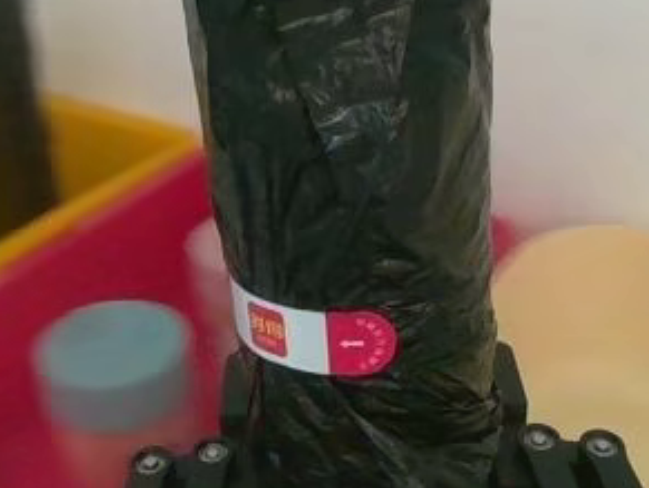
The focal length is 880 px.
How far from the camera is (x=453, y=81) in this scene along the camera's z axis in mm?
114

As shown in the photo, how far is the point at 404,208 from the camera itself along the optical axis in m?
0.119

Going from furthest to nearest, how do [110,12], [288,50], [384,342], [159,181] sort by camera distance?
[110,12]
[159,181]
[384,342]
[288,50]

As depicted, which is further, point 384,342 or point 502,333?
point 502,333

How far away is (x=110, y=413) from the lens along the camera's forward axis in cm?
29.2

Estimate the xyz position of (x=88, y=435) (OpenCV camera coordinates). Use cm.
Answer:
(-7.8, 6.4, 29.7)

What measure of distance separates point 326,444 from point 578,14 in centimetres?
27.6

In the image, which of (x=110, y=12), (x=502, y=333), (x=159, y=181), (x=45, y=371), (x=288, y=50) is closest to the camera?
(x=288, y=50)

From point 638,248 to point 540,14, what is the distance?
0.110m

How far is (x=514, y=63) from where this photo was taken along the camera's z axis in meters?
0.384

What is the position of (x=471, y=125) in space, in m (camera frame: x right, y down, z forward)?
(0.020, -0.016, 0.119)

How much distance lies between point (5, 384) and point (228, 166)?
28.8 cm

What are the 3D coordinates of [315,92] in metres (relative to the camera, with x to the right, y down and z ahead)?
(-0.001, -0.019, 0.110)

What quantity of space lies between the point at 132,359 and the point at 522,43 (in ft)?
0.695

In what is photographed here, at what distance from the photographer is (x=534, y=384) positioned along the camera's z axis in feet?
1.304

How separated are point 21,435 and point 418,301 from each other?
298mm

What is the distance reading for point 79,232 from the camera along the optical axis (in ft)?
1.297

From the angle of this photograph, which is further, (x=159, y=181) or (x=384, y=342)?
(x=159, y=181)

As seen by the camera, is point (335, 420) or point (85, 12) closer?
point (335, 420)

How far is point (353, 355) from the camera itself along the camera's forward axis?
0.129 meters

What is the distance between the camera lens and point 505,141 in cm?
40.3

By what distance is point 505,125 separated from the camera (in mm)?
399

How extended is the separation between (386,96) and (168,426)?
222 millimetres
